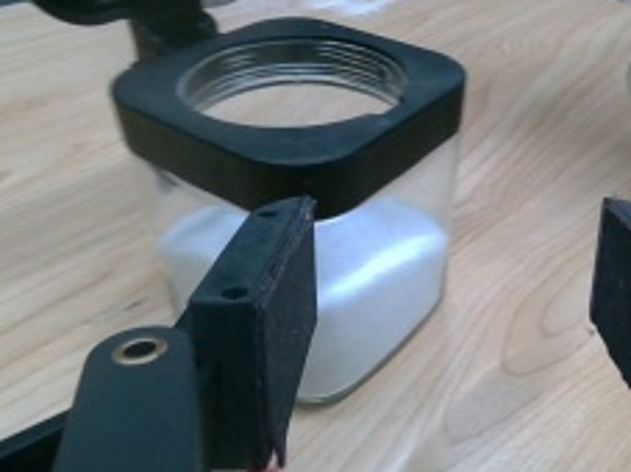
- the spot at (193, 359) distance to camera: 2.7 inches
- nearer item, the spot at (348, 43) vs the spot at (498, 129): The spot at (348, 43)
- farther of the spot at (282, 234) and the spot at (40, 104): The spot at (40, 104)
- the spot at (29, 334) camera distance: 8.0 inches
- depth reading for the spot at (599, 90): 12.9 inches
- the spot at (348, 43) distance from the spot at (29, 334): 5.3 inches
